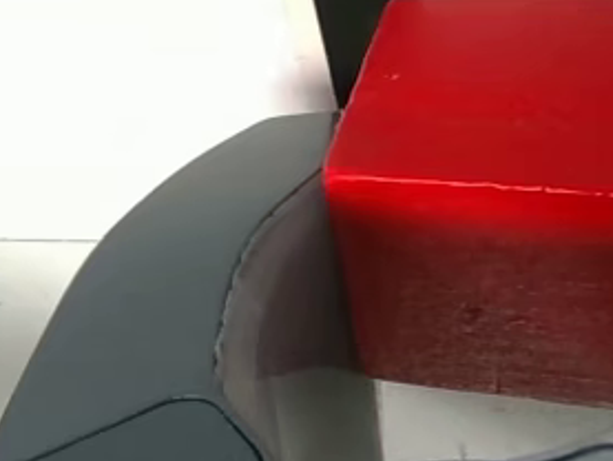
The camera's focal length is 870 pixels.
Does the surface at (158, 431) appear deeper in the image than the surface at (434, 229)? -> No.
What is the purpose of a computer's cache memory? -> Cache memory stores frequently used data so that the processor can access it more quickly.
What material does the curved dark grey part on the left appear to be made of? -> Most likely plastic
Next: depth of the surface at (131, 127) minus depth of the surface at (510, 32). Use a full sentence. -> In this image, the surface at (131, 127) is behind the surface at (510, 32) by roughly 0.054 m.
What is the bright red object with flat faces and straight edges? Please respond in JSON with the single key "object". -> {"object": "block"}
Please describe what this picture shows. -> The picture shows a close-up view of a glossy red block beside a curved dark grey gripper part, with a pale surface beneath them.
